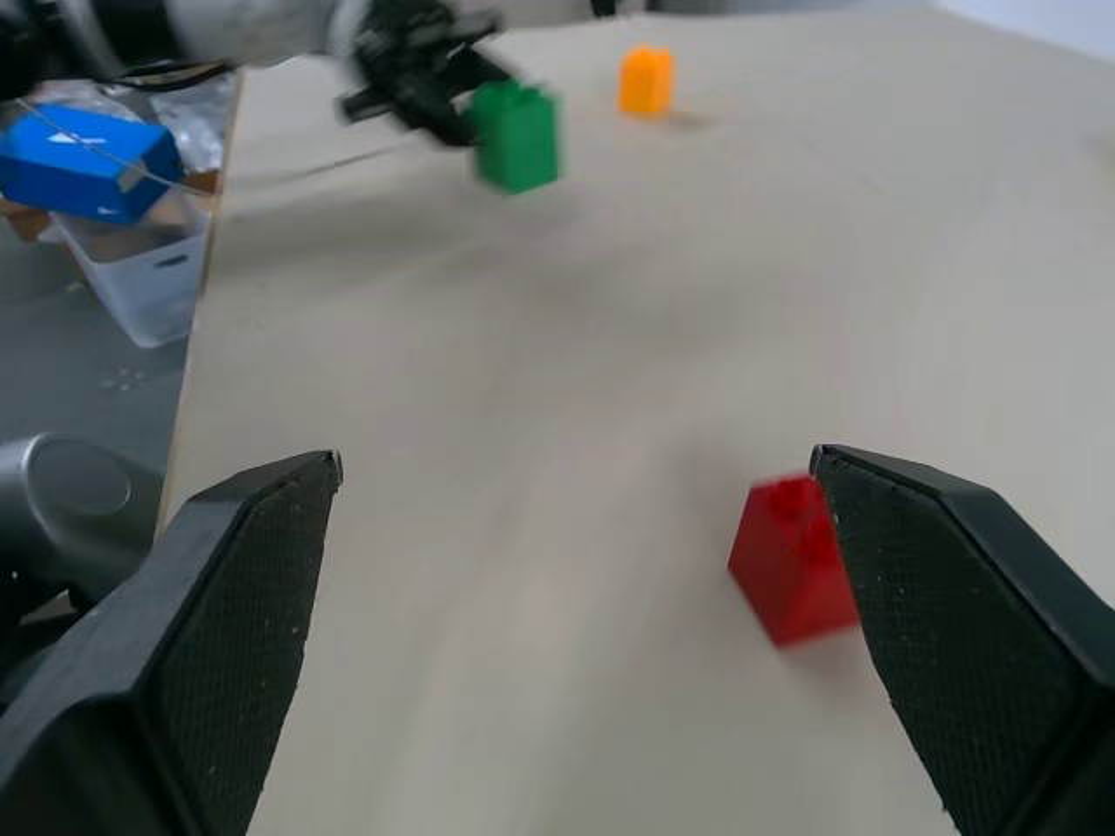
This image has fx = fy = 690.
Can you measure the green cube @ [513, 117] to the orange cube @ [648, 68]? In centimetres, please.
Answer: About 22.1 centimetres
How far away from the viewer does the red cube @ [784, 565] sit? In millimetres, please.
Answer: About 176 millimetres
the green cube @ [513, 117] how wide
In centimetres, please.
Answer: About 3.9 centimetres
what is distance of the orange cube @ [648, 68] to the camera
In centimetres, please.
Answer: About 50.0 centimetres
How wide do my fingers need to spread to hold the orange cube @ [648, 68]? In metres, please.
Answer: About 0.039 metres
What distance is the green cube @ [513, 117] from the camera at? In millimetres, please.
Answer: About 331 millimetres
